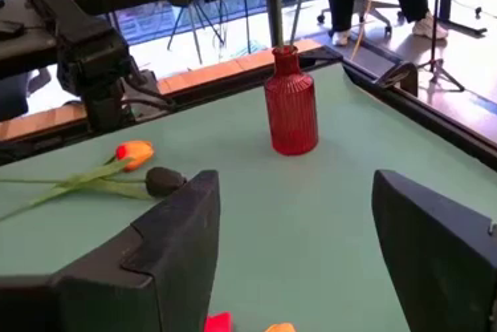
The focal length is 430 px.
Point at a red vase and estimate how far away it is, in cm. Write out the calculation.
Location: (290, 89)
Opposite edges: (284, 47), (297, 155)
Size in pixels = √((297 − 284)² + (155 − 47)²) = 109 px
Real size ≈ 13.0 cm
Depth = focal length × real size ÷ size in pixels = 430 × 13.0 ÷ 109 = 51.3 cm
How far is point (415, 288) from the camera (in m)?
0.083
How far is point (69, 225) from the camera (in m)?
0.463
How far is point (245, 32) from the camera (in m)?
3.357
